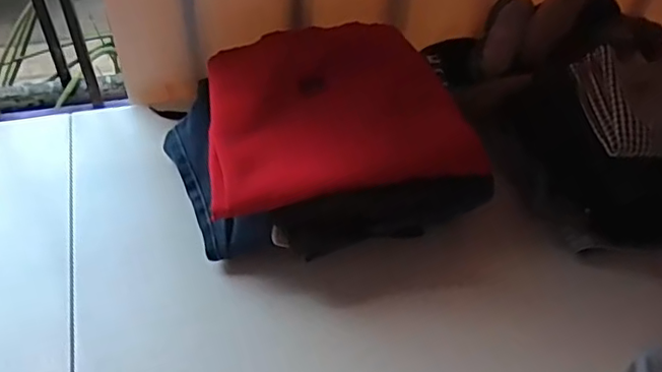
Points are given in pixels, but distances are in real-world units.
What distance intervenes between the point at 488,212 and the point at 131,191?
35.8 cm

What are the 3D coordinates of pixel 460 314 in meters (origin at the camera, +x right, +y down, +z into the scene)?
(0.129, 0.128, 0.598)

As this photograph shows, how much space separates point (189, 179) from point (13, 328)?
0.199 metres

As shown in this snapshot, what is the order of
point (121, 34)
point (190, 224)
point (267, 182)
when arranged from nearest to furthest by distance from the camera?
point (267, 182) → point (190, 224) → point (121, 34)

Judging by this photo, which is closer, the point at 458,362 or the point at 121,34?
the point at 458,362

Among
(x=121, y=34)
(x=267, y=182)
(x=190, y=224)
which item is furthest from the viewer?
(x=121, y=34)

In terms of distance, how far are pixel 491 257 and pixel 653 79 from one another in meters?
0.224

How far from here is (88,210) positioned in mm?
595

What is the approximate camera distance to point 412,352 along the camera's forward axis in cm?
58.7

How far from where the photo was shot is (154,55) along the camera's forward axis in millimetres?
675

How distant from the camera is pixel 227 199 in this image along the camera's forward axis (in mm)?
500

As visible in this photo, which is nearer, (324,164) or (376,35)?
(324,164)

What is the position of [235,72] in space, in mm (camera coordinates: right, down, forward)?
(-91, -108, 572)

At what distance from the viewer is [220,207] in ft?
1.648

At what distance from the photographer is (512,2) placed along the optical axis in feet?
2.310

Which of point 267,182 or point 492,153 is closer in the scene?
point 267,182

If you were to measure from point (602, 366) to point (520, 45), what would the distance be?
358mm

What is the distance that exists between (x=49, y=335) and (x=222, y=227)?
0.566 feet

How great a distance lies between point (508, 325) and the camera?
23.51 inches

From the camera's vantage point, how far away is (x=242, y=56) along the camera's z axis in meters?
0.587

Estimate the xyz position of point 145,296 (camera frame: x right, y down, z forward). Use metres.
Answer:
(-0.166, 0.099, 0.539)

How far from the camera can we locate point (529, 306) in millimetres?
597

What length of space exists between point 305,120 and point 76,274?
255 millimetres
